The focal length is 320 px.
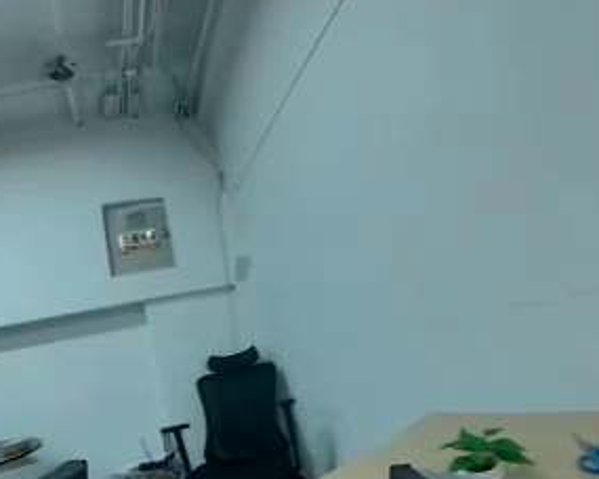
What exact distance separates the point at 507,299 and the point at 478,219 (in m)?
0.21

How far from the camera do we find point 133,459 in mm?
1542

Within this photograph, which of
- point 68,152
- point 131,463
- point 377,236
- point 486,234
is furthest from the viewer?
point 68,152

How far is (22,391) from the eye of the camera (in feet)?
4.52

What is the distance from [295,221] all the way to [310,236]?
139mm

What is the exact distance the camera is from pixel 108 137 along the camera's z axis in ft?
7.16

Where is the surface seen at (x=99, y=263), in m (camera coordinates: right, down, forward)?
(-1.299, 0.113, 1.835)

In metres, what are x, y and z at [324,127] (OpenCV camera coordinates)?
(0.109, -0.456, 1.329)

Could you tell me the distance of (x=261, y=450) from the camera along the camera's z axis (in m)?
1.48

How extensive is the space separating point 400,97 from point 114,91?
2092 mm

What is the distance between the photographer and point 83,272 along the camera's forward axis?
1765 millimetres

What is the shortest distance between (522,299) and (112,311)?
212.5 cm

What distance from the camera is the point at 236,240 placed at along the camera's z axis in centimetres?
223.5

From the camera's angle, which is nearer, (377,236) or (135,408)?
(377,236)

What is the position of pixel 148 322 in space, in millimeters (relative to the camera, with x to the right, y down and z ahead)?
(-980, 521, 1865)

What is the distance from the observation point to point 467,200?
839 mm

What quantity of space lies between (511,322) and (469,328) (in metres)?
0.13

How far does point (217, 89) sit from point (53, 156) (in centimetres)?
129.9

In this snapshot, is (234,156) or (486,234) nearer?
(486,234)

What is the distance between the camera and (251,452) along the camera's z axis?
1469 mm

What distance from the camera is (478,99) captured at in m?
0.79

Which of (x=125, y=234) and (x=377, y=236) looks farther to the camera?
(x=125, y=234)

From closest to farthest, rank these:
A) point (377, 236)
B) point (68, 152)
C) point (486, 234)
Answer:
1. point (486, 234)
2. point (377, 236)
3. point (68, 152)
